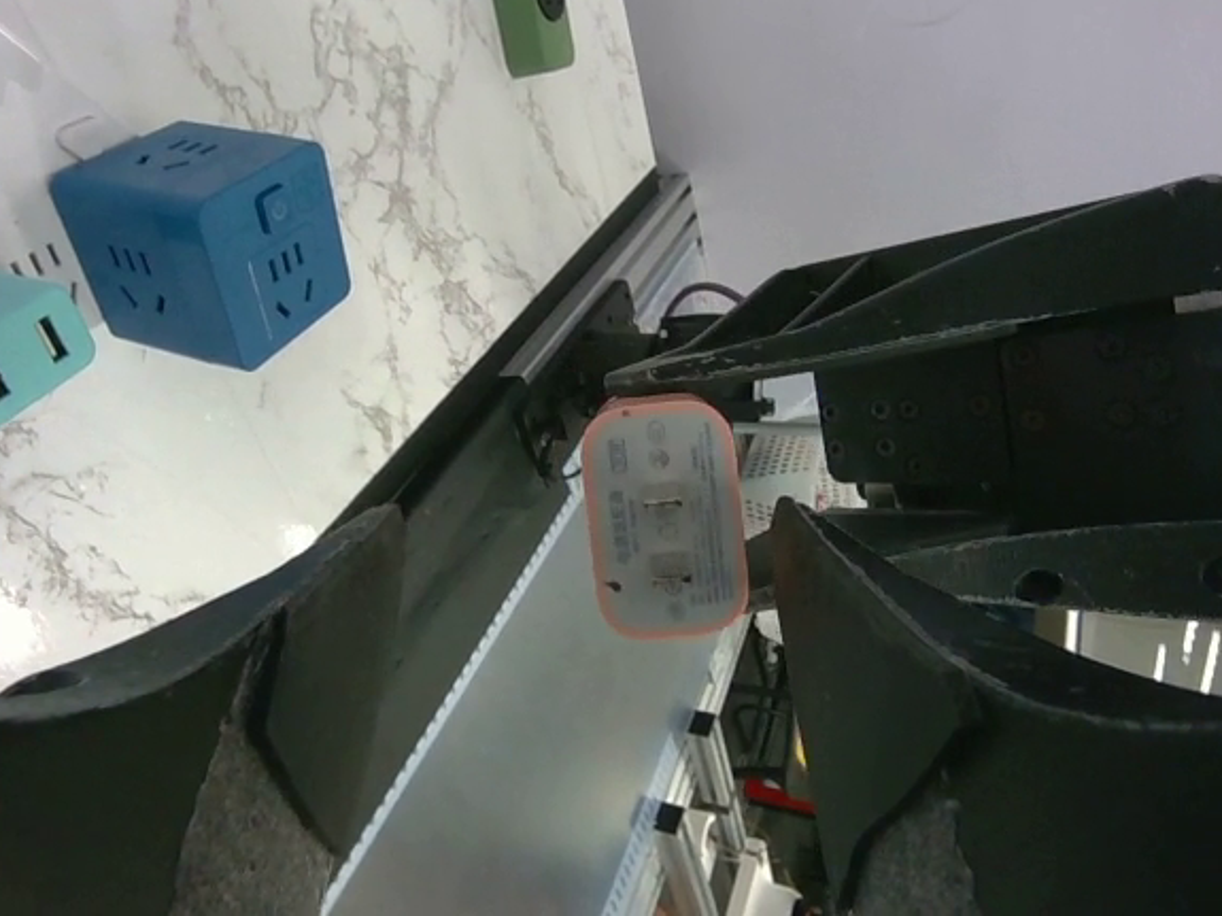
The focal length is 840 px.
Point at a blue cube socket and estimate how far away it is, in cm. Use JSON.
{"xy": [205, 226], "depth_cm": 23.6}
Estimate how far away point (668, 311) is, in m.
0.80
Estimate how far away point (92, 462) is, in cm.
30.5
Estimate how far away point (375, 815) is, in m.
0.45
